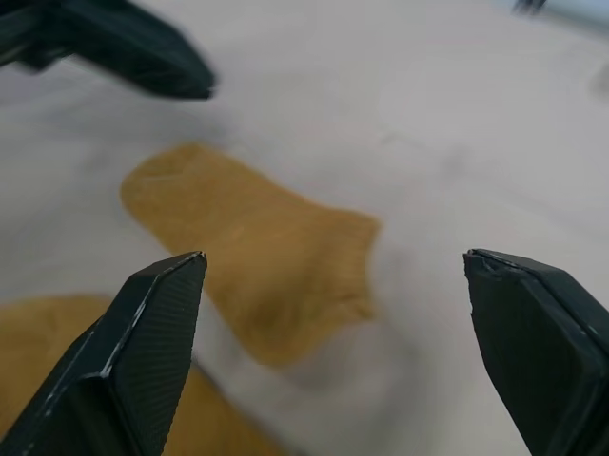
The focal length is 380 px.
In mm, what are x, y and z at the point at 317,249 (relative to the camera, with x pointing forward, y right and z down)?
(195, 9, 11)

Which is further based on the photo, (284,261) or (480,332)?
(284,261)

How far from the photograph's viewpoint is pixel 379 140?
27.1 cm

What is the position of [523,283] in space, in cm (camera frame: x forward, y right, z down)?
(7.1, 4.3, 1.0)

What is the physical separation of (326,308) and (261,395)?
0.157 feet

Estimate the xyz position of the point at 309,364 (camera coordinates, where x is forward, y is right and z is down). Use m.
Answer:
(0.155, 0.004, 0.056)

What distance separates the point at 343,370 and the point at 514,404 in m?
0.086

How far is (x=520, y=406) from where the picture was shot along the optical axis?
72mm

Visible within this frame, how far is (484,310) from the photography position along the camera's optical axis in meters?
0.087

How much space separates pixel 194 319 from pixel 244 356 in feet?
0.226

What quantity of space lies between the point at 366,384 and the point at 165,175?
0.529ft

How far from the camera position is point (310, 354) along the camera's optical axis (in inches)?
6.20

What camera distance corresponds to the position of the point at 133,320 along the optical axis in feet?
0.210

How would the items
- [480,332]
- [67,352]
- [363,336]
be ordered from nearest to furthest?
1. [67,352]
2. [480,332]
3. [363,336]

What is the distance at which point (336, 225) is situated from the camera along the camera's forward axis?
208 mm

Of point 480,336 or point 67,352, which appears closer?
point 67,352

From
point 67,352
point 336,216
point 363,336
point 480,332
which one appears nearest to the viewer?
point 67,352

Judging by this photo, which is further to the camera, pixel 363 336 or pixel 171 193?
pixel 171 193

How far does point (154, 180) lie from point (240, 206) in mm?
54

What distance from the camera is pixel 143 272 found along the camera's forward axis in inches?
3.15

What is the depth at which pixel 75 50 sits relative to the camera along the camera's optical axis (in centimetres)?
16.9

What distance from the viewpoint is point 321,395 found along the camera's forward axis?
147mm
